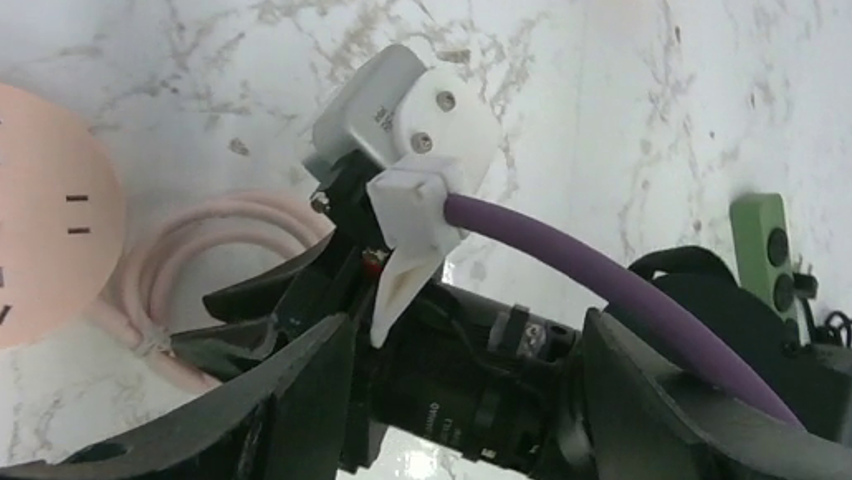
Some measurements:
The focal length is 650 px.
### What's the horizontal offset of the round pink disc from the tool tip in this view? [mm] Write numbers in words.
One hundred sixty-six millimetres to the left.

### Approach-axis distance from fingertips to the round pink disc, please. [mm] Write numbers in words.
Ninety millimetres.

